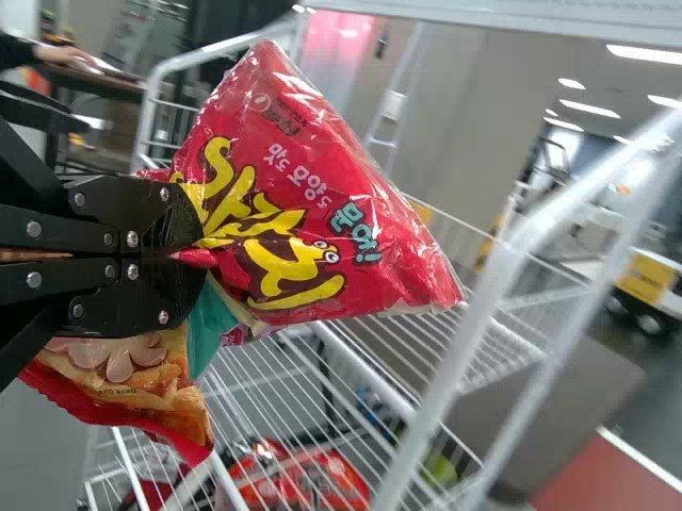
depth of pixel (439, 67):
69.4 inches
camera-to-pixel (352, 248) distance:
6.6 inches
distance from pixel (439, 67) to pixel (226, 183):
70.9 inches
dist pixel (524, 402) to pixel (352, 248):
16.8 inches
